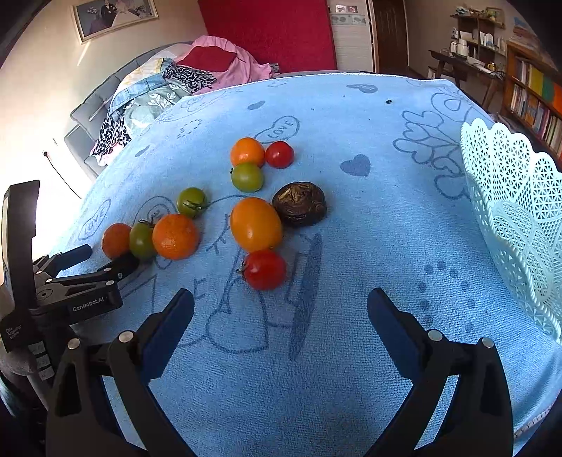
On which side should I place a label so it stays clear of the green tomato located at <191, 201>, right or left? right
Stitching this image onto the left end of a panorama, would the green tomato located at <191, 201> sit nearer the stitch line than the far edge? no
